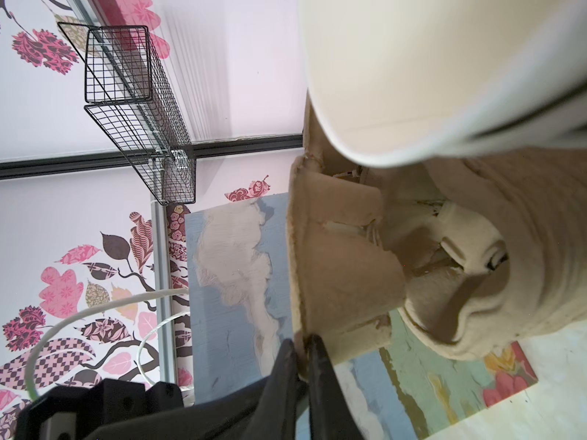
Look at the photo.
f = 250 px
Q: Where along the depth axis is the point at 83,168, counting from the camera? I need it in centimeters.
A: 70.0 centimeters
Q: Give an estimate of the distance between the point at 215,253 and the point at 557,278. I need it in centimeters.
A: 21.1 centimeters
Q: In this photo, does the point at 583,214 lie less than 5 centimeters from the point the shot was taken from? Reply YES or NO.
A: NO
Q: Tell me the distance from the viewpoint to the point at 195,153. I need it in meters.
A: 0.742 meters
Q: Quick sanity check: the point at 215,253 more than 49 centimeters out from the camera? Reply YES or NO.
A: NO
